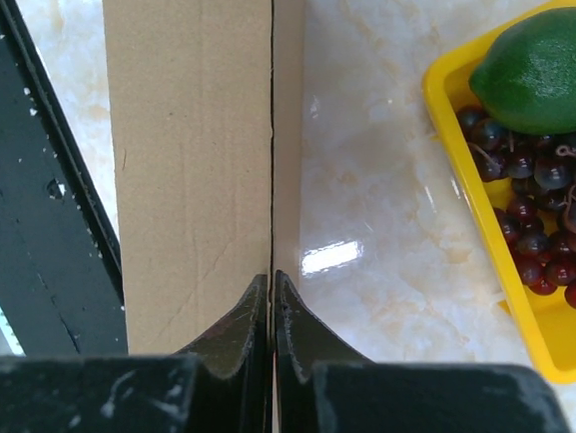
distance from camera to pixel 438,341 (mm): 345
depth separation pixel 172,141 to pixel 546,143 (mm): 106
measured depth of pixel 235,66 (mm): 134
